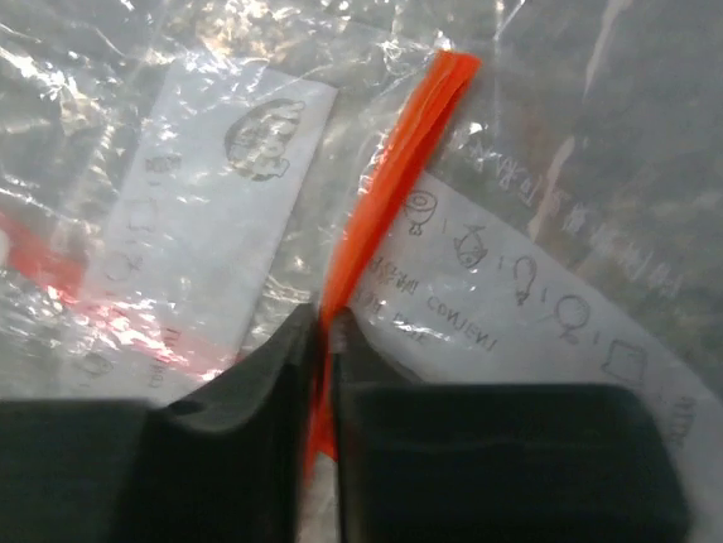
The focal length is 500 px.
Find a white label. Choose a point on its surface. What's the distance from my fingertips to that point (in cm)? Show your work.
Where the fingertips would meet: at (332, 312), depth ≈ 14.9 cm
White label: at (183, 259), depth ≈ 15.7 cm
Ahead = object depth − fingertip depth = 15.7 − 14.9 = 0.8 cm
Right of the fingertips ≈ -4.7 cm
Down from the fingertips ≈ -1.6 cm
Total distance = √(ahead² + right² + down²) = √(0.8² + (-4.7)² + (-1.6)²) = 5.0 cm
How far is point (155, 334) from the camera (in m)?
0.161
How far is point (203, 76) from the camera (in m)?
0.150
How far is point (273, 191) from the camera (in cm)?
15.1
